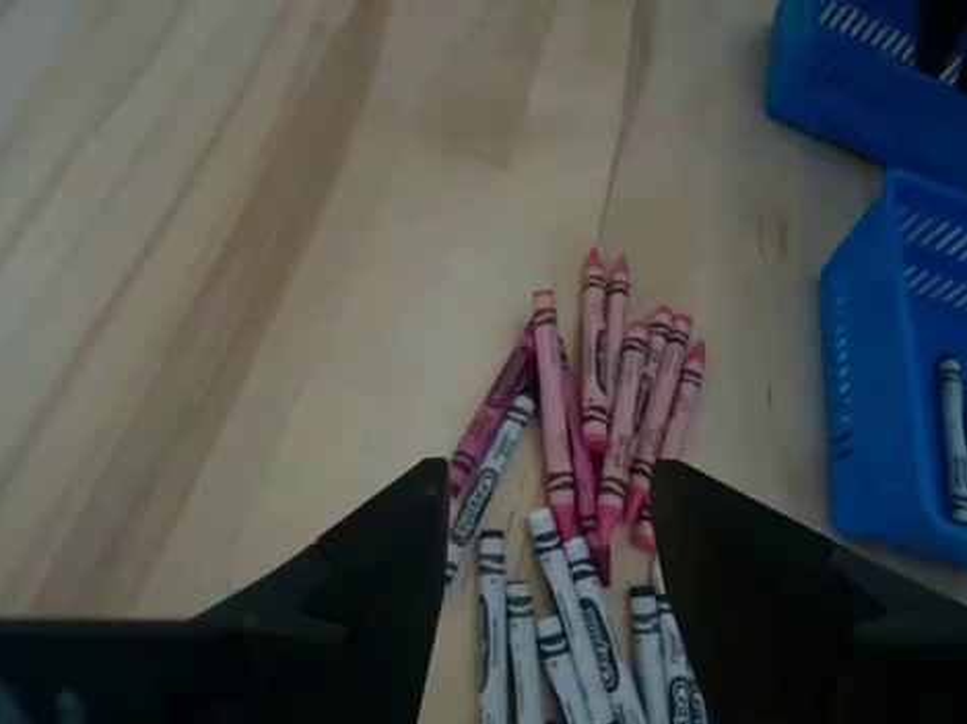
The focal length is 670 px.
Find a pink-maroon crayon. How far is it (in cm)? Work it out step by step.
Pixel: (561, 485)
Opposite edges: (541, 292), (565, 532)
Size in the image = √((565 − 541)² + (532 − 292)²) = 241 px
True size ≈ 9.0 cm
Depth = focal length × true size ÷ size in the image = 670 × 9.0 ÷ 241 = 25.0 cm
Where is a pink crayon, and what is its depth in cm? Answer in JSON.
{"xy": [594, 269], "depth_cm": 27.7}
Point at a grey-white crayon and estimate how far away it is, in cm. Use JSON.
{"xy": [617, 677], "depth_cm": 20.9}
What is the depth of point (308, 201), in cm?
26.3
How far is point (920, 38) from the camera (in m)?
0.330
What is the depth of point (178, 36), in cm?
28.1
